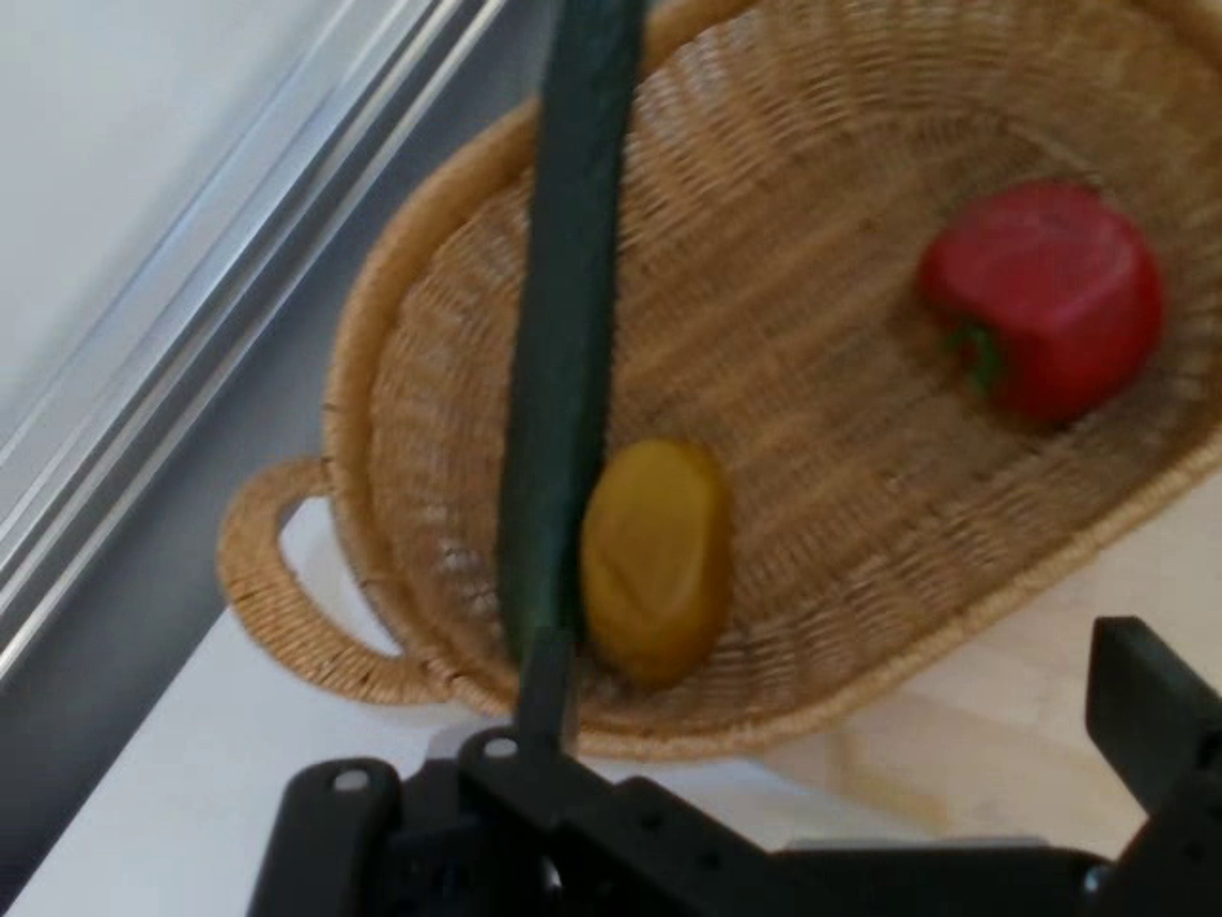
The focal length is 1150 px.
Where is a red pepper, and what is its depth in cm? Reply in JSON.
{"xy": [1049, 295], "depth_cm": 38.1}
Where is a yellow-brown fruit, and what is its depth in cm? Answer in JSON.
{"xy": [653, 558], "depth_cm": 40.0}
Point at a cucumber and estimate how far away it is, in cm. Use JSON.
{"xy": [564, 325], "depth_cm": 43.2}
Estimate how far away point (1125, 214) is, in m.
0.445
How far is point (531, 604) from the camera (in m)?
0.420
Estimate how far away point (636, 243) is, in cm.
50.5
